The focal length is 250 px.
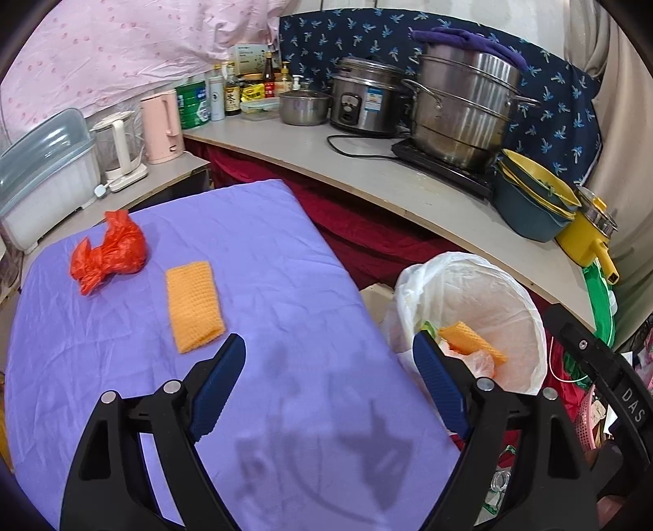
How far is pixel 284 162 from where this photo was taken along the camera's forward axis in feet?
1.77

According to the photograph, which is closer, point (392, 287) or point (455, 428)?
point (455, 428)

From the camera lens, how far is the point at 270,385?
0.781 ft

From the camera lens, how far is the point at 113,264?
0.27 meters

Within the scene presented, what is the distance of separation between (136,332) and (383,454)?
322 mm

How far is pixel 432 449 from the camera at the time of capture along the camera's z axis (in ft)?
0.66

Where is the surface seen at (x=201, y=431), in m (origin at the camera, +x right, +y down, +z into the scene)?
(-0.041, 0.054, 0.061)

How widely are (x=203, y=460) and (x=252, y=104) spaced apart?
1002 millimetres

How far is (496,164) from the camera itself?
1.536 ft

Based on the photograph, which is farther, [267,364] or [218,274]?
[218,274]

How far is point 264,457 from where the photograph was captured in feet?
0.60

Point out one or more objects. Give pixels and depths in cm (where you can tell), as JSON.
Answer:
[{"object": "purple-covered table", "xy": [285, 286], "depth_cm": 33.4}, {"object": "long counter", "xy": [367, 172], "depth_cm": 53.5}, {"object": "plastic box", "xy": [45, 172]}, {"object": "yellow pot", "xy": [587, 237]}, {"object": "crumpled red plastic bag", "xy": [108, 251]}, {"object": "white-lined trash bin", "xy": [526, 311], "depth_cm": 31.1}]

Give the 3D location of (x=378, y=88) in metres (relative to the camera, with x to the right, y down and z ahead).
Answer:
(0.155, -0.529, 0.608)

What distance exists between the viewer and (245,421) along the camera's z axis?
0.21m

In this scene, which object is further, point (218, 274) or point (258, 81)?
point (258, 81)

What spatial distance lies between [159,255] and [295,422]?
32.1 cm

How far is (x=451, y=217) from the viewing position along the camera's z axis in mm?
442

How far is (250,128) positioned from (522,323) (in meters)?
0.90
